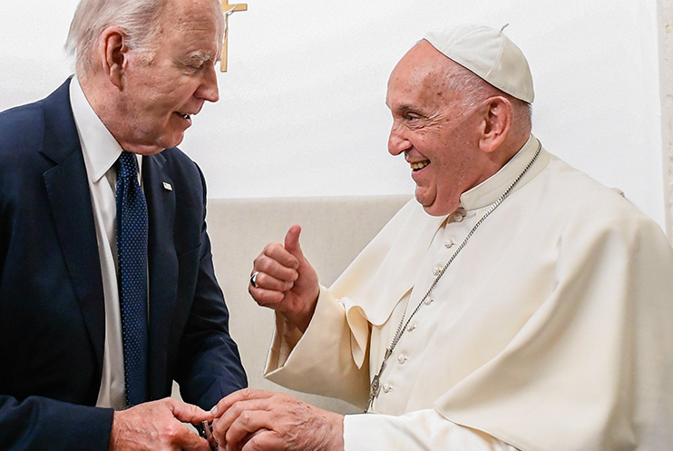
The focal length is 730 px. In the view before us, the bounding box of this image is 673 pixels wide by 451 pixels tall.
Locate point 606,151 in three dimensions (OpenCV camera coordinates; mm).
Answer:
(1062, -293, 2961)

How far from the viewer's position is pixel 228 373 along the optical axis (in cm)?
195

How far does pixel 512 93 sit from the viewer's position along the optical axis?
2.14 metres

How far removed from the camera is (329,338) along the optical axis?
7.55ft

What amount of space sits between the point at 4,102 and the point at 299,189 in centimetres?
177

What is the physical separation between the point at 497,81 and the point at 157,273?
1.10m

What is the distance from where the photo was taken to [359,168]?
333 cm

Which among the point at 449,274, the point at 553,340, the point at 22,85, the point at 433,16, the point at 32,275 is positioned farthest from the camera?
the point at 22,85

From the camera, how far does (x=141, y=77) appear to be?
169 cm

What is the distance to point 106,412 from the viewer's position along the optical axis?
1.48 metres

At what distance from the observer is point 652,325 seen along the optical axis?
1.77m

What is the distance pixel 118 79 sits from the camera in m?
1.70

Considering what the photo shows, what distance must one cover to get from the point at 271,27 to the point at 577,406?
8.03 ft

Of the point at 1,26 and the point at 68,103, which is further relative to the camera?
the point at 1,26

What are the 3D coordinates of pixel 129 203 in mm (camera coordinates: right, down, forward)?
(-492, -52, 1710)

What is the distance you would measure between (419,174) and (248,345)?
145cm

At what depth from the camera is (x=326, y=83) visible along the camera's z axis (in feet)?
11.2

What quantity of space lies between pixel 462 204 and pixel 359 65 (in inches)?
52.3

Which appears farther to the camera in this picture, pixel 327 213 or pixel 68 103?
pixel 327 213

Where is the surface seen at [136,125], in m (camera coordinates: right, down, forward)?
(-0.47, -0.24, 1.71)

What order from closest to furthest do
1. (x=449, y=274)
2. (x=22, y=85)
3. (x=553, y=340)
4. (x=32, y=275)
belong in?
(x=32, y=275) < (x=553, y=340) < (x=449, y=274) < (x=22, y=85)

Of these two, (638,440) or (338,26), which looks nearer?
(638,440)

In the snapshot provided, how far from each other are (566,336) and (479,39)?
35.9 inches
